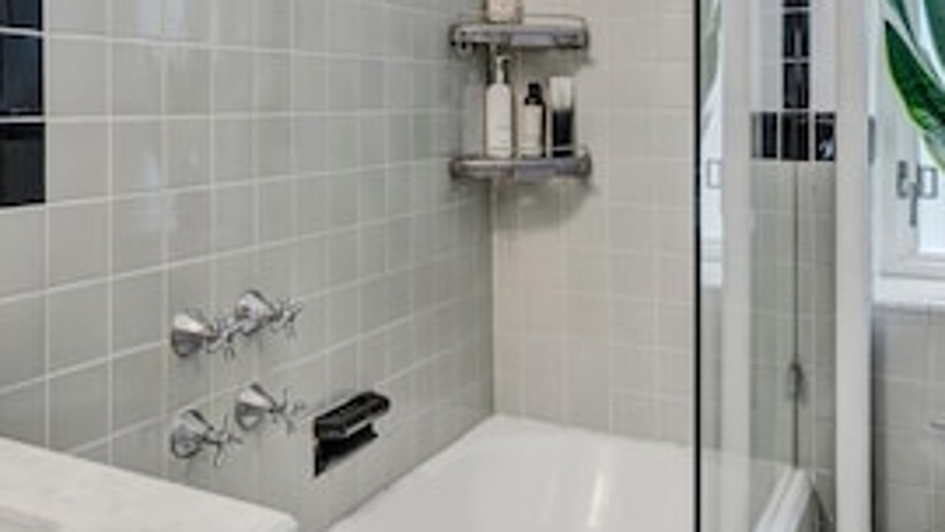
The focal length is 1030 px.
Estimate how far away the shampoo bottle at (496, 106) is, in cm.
242.4
